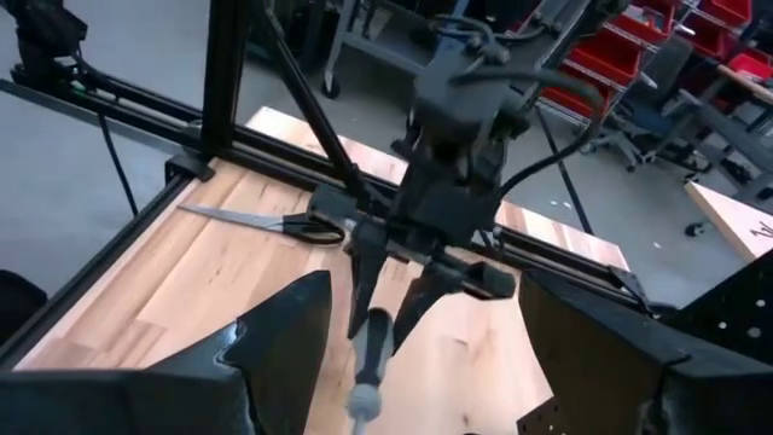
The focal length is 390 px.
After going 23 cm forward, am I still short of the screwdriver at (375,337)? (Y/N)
N.

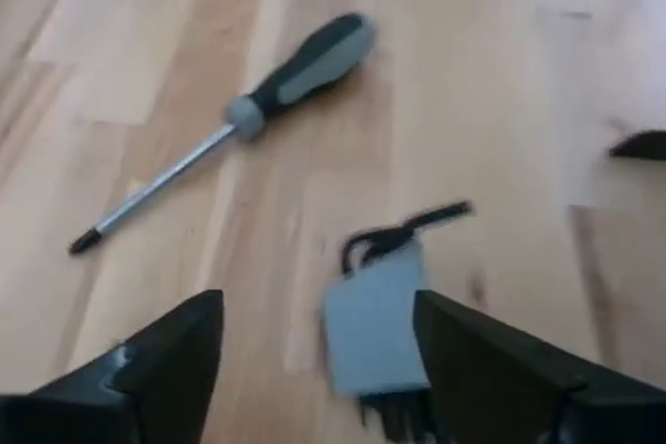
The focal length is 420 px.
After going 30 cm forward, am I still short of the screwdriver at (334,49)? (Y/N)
N.

